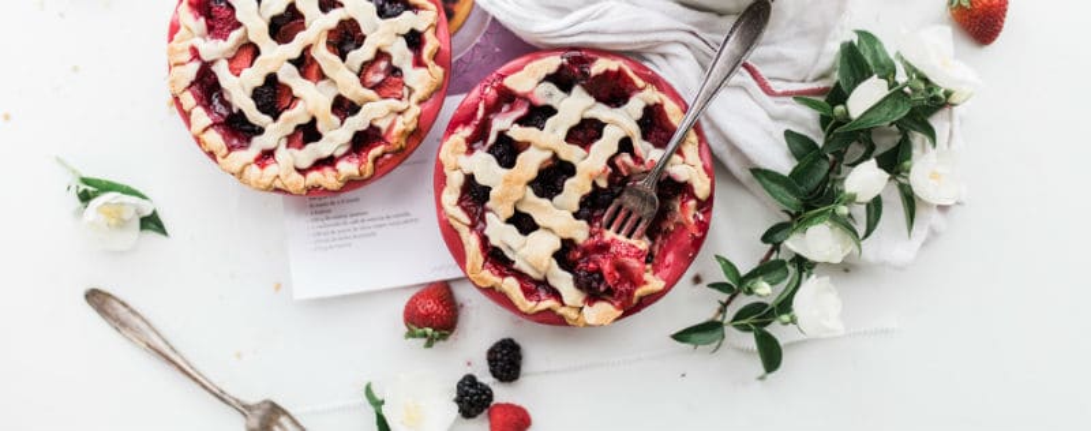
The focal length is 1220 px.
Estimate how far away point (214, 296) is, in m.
0.800
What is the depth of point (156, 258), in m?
0.800
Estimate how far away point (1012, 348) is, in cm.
80.8
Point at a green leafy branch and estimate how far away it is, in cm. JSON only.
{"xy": [824, 192], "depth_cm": 75.5}
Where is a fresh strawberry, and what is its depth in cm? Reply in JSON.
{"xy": [431, 314], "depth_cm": 77.0}
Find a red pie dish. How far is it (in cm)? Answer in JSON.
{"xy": [568, 186], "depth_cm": 71.1}
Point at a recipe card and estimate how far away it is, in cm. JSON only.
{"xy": [390, 202], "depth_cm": 78.8}
